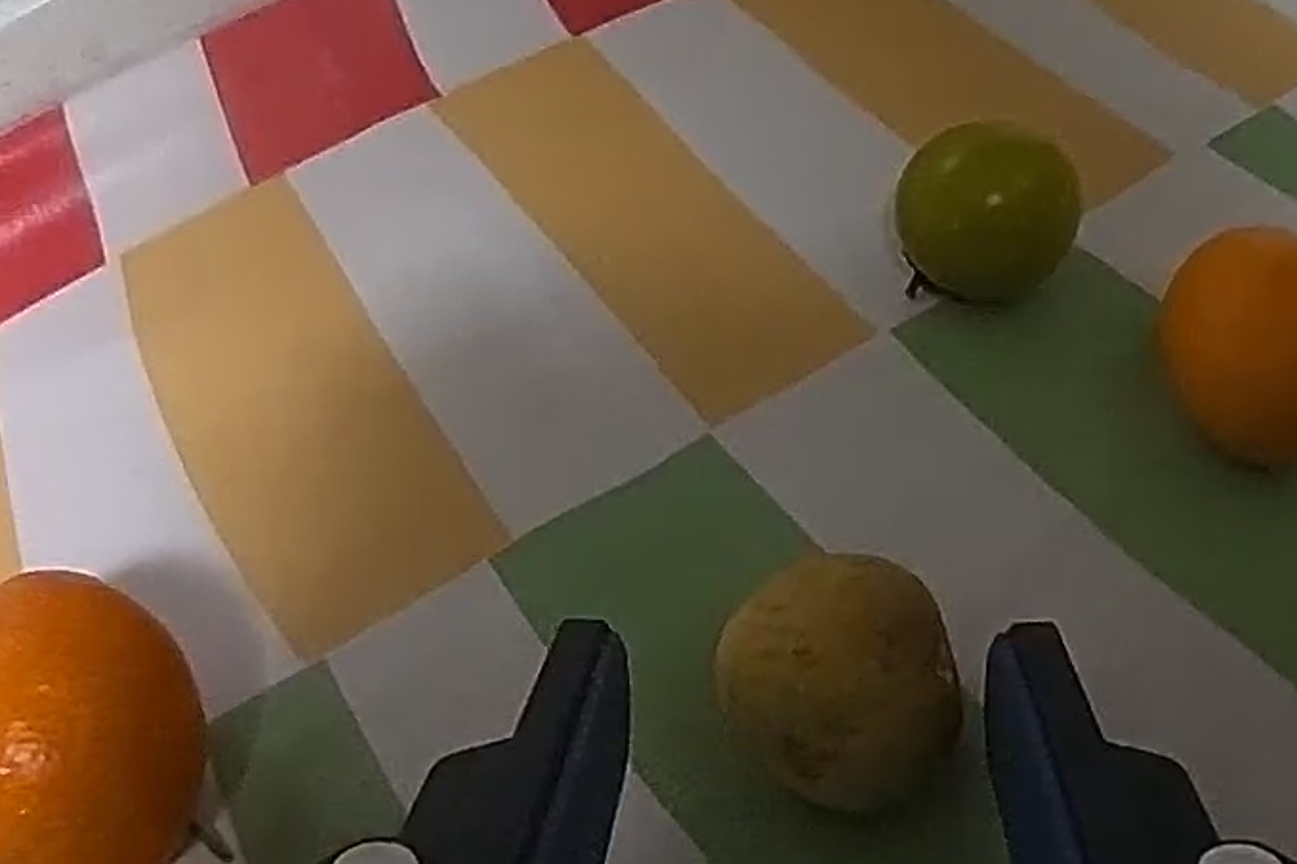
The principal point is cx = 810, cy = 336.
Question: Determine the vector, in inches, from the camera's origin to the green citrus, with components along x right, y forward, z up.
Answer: (1.0, 6.7, 0.8)

